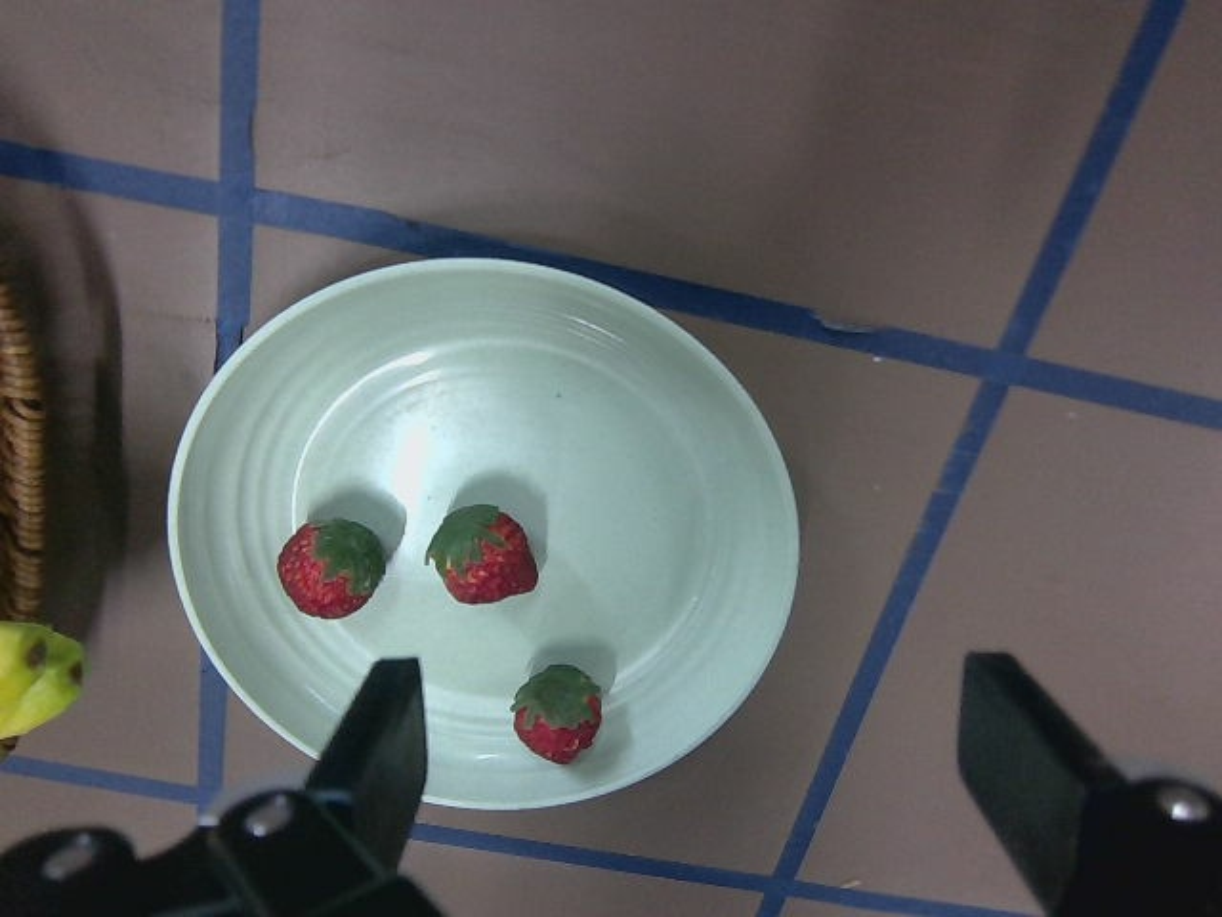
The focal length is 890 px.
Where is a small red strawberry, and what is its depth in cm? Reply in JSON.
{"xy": [482, 554], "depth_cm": 27.5}
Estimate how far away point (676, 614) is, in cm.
31.1
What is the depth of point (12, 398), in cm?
24.5
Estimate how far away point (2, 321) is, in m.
0.236
